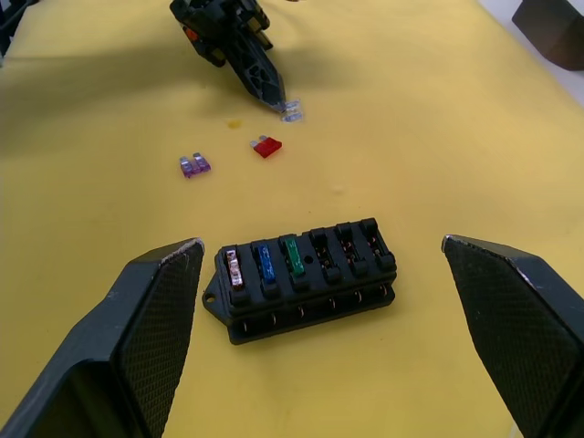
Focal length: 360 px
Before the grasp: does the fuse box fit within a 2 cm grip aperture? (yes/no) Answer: No.
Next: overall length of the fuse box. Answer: 10.7 cm.
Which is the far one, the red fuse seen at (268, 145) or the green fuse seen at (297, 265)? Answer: The red fuse.
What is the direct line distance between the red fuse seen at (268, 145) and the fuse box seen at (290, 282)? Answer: 12.4 cm.
